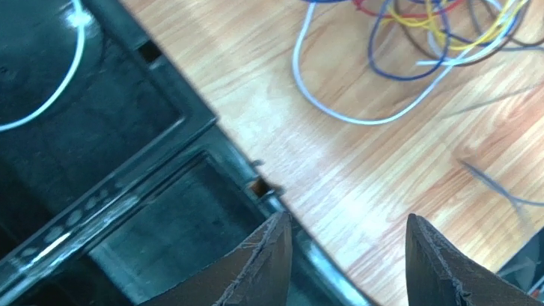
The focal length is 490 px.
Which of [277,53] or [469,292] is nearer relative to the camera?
[469,292]

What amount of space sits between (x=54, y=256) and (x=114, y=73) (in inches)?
4.28

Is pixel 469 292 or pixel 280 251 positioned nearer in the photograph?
pixel 469 292

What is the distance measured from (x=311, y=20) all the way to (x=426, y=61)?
2.90 inches

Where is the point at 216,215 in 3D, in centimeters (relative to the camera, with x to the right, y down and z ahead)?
(-2.9, 3.4, 26.9)

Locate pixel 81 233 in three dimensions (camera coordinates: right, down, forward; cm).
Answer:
(-6.7, 2.9, 18.6)

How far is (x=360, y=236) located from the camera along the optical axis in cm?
28.1

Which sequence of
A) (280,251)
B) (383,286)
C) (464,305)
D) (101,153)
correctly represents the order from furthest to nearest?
(383,286)
(101,153)
(280,251)
(464,305)

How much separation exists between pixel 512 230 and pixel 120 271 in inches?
9.22

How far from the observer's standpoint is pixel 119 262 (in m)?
0.27

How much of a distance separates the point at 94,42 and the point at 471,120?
0.711ft

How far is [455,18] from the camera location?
11.43 inches

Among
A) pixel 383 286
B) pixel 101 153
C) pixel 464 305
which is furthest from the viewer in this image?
pixel 383 286

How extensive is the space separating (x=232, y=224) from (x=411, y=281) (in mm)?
160

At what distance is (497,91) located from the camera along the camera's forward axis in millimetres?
293

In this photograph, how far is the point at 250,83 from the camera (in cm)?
27.6

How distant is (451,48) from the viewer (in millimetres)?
289

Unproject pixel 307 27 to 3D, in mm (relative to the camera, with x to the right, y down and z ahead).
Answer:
(21, -72, 280)

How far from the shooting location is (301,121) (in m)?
0.28

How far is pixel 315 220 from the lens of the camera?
0.28m

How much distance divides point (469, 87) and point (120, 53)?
20.1 cm

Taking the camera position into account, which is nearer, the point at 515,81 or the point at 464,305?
the point at 464,305

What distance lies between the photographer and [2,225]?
0.26 m
